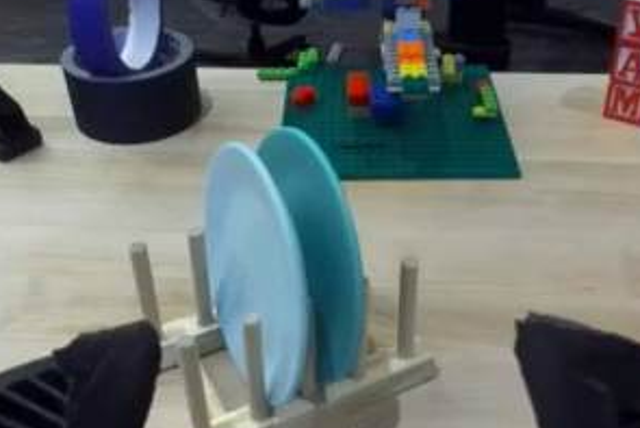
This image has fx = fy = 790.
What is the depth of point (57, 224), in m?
0.486
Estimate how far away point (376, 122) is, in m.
0.566
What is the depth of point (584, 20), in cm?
233.2
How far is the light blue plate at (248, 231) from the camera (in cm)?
32.6
